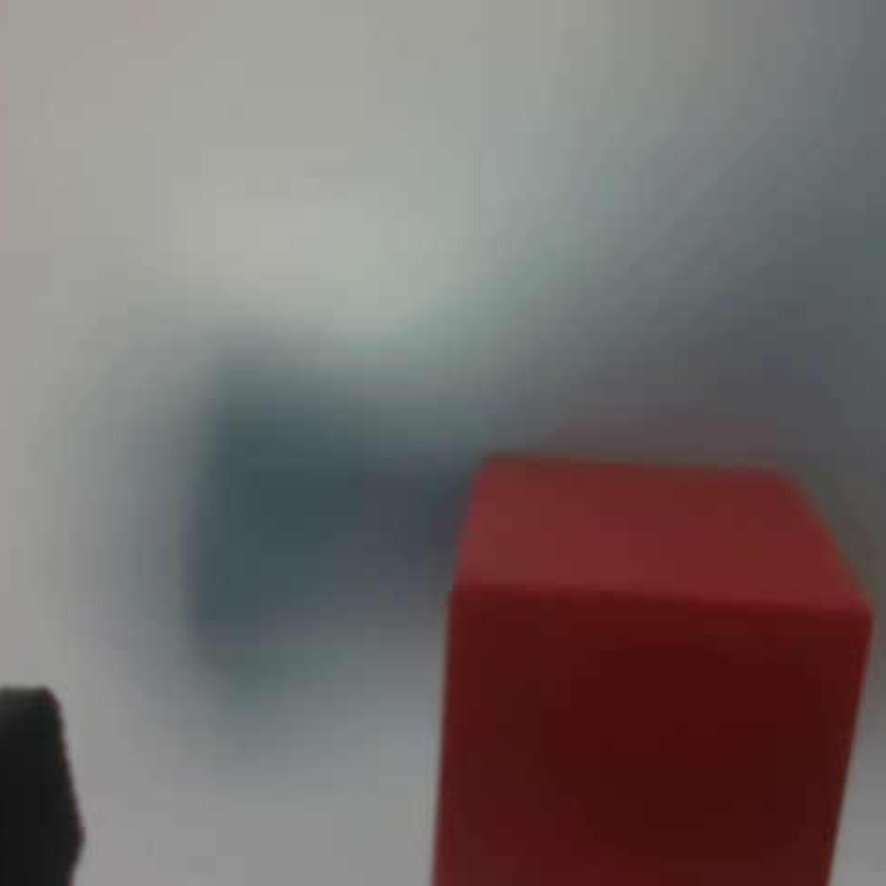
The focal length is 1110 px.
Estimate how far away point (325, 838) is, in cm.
15.5
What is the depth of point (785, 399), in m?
0.135
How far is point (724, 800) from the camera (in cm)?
10.8
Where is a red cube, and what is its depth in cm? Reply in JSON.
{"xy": [659, 626], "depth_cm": 10.4}
